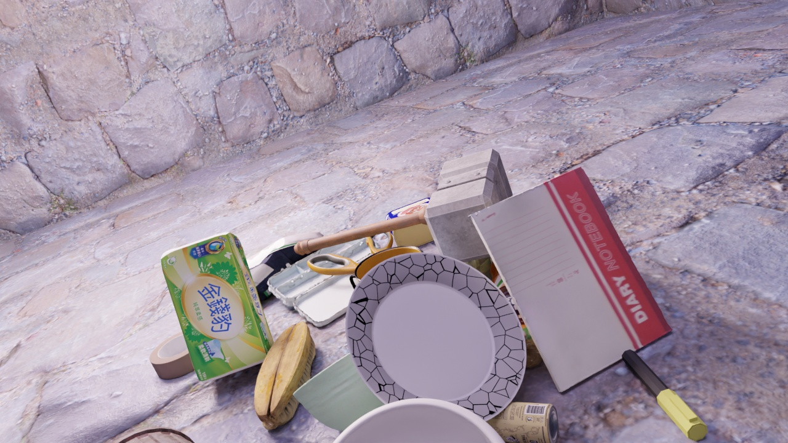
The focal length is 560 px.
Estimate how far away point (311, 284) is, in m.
0.960
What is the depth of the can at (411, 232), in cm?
107.7
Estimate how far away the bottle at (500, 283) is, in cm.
68.2
